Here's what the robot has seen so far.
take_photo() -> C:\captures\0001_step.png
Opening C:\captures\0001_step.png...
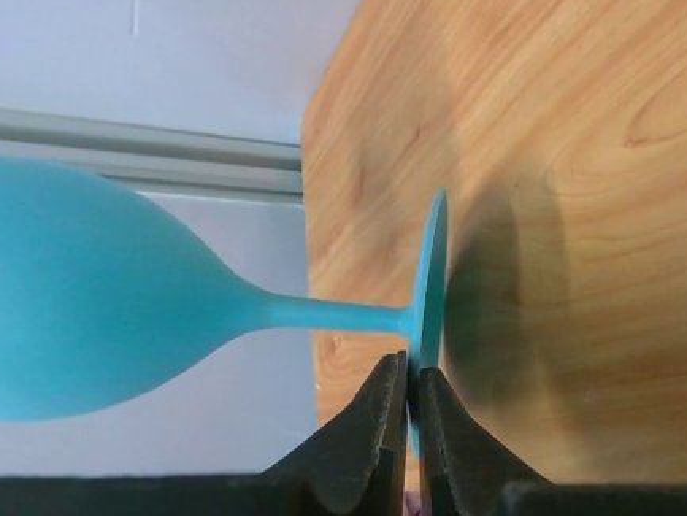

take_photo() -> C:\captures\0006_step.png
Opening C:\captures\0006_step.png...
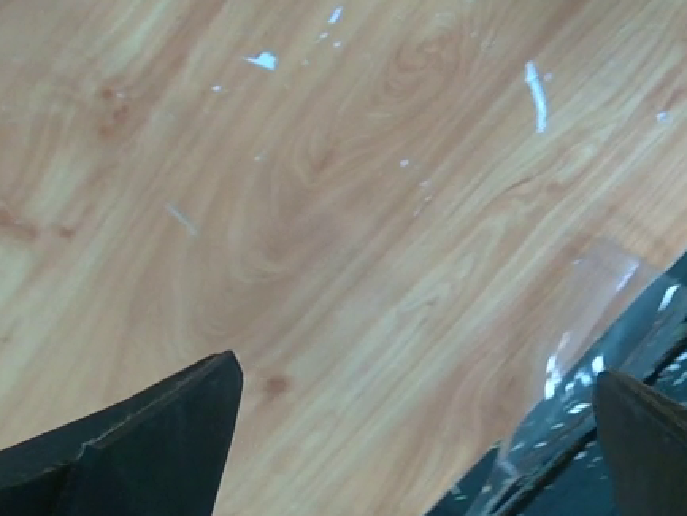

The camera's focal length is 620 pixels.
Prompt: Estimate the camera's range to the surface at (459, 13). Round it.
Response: 30cm.

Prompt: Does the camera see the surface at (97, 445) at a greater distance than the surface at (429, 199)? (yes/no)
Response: No.

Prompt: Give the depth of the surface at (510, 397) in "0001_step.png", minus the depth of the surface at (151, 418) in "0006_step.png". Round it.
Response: 6cm.

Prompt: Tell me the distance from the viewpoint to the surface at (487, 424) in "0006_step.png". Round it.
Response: 34cm.

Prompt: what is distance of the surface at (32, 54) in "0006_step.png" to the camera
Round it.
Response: 34cm.

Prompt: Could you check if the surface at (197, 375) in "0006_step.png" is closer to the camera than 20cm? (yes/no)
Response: Yes.

